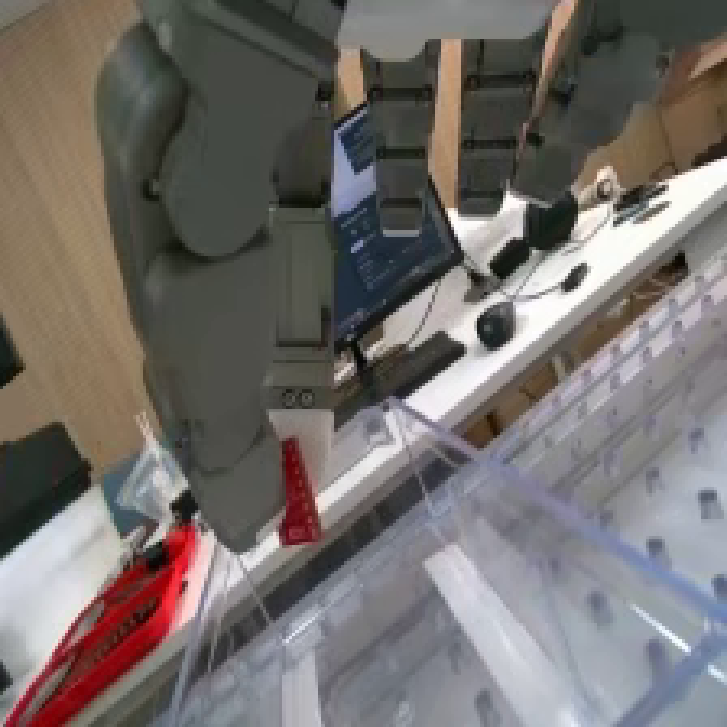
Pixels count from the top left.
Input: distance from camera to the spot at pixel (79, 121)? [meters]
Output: 2.30 meters
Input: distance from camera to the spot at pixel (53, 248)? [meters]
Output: 2.31 meters
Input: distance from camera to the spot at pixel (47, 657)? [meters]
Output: 0.76 meters
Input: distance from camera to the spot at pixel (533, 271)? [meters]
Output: 0.91 meters
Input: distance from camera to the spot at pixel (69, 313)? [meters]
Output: 2.34 meters
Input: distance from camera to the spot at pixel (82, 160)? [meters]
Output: 2.31 meters
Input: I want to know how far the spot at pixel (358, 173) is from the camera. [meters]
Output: 0.94 meters
